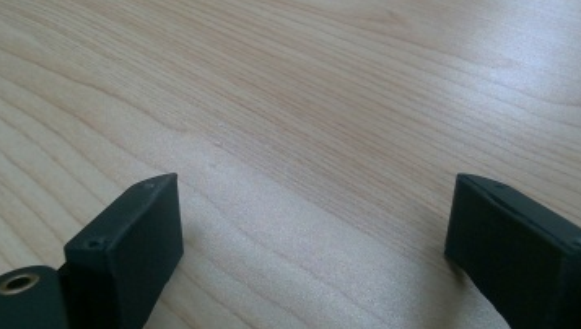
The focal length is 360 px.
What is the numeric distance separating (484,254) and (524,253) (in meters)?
0.011

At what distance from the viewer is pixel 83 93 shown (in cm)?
12.9

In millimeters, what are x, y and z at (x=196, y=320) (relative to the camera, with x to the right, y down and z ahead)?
(-25, 41, 91)

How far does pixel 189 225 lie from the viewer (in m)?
0.104

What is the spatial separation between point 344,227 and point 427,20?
102 millimetres

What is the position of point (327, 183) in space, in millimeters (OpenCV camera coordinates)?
(12, 6, 112)

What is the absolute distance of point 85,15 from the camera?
151 mm

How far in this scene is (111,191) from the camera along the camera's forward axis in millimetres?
109

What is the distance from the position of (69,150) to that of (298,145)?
7.7 cm

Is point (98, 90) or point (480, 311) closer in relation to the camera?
point (480, 311)

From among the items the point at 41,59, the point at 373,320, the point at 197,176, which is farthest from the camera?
the point at 41,59

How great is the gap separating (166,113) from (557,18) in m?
0.167

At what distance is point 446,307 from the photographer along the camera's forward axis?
0.306 ft

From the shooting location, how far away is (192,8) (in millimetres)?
154

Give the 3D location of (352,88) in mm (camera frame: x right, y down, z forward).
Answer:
(23, -28, 132)

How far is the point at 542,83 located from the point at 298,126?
0.094 m

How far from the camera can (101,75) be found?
13.4 centimetres

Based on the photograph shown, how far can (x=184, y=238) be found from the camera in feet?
0.337

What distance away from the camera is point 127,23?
0.488 feet

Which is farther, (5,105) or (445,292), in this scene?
(5,105)

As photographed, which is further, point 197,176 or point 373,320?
point 197,176

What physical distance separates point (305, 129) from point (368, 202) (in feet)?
0.109

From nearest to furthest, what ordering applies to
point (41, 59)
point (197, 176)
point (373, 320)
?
point (373, 320) → point (197, 176) → point (41, 59)
